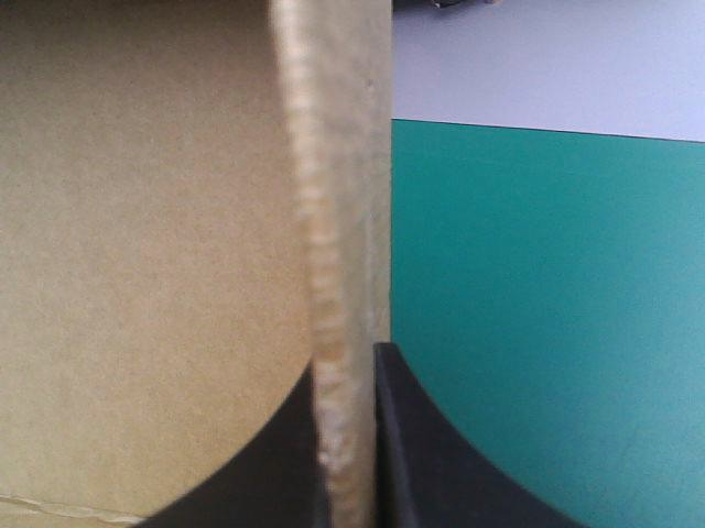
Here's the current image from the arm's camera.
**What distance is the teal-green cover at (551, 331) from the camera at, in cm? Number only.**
50.4

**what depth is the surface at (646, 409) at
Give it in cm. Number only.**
43.3

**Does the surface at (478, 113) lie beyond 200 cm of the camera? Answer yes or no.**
no

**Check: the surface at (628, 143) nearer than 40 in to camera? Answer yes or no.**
yes

